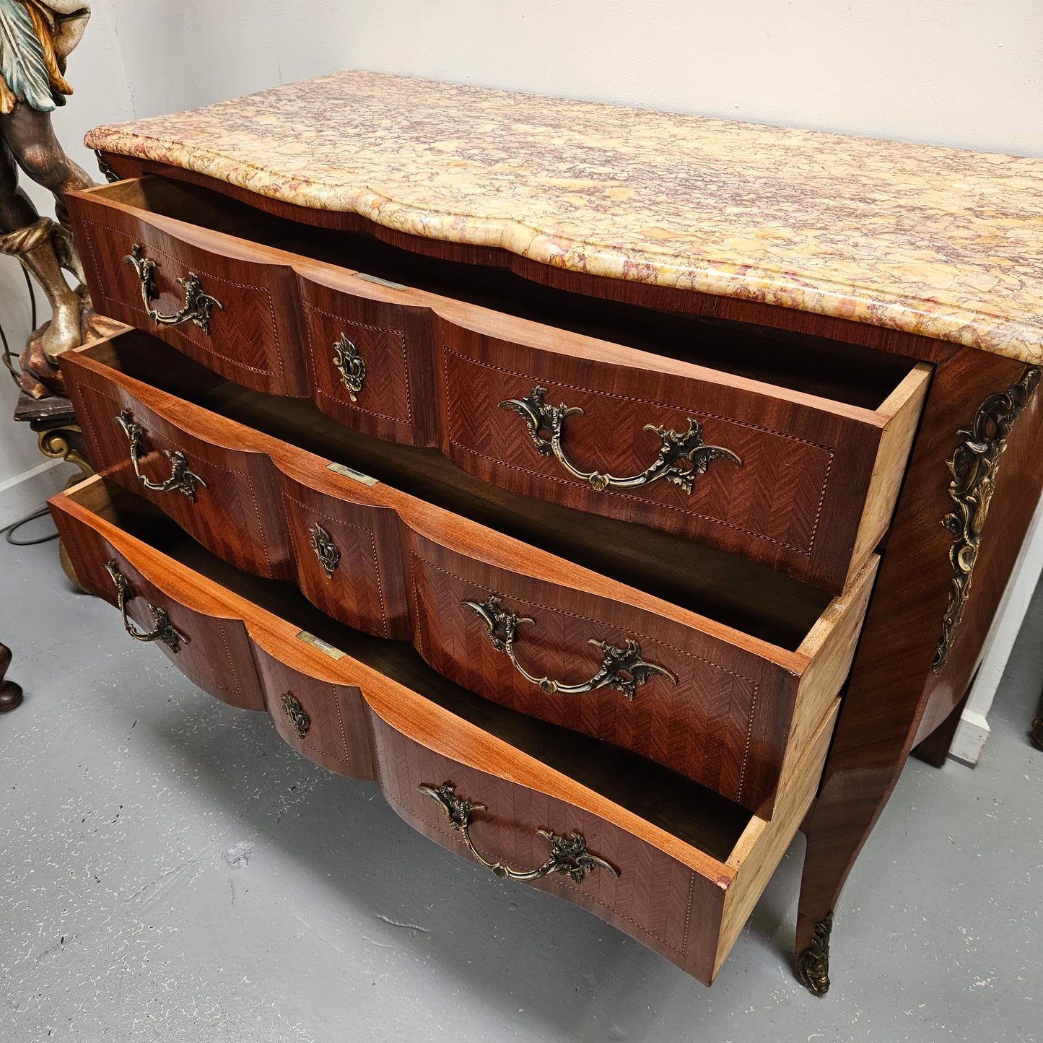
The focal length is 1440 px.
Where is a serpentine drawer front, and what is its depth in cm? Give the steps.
Position in the image: (515, 384)
Opposite edges: (82, 240), (890, 503)
Size in pixels = sqrt((890 - 82)^2 + (503 - 240)^2) = 850 px
Actual size: about 83.1 cm
Depth = focal length * actual size / size in pixels = 1440 * 83.1 / 850 = 140.8 cm
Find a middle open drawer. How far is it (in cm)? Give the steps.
Position in the image: (476, 582)
Opposite edges: (75, 400), (820, 719)
Size in pixels = sqrt((820 - 75)^2 + (719 - 400)^2) = 810 px
Actual size: about 86.2 cm
Depth = focal length * actual size / size in pixels = 1440 * 86.2 / 810 = 153.2 cm
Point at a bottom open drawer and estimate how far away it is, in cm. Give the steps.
Position in the image: (445, 740)
Opposite edges: (51, 509), (752, 904)
Size in pixels = sqrt((752 - 51)^2 + (904 - 509)^2) = 805 px
Actual size: about 86.7 cm
Depth = focal length * actual size / size in pixels = 1440 * 86.7 / 805 = 155.1 cm
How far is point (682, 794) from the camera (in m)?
1.547
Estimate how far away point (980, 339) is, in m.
1.233
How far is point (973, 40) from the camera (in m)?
1.612
